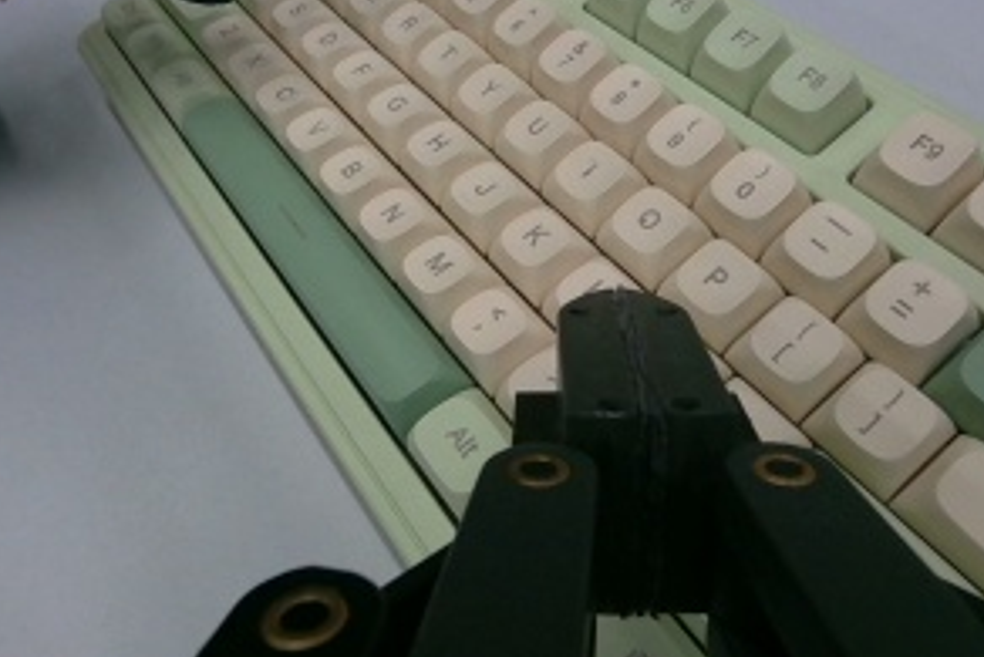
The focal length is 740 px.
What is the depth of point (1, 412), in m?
0.188
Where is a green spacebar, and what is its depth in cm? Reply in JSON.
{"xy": [395, 358], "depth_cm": 14.5}
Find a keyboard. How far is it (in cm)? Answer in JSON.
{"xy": [490, 122], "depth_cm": 17.4}
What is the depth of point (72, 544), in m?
0.165
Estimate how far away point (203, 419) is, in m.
0.177
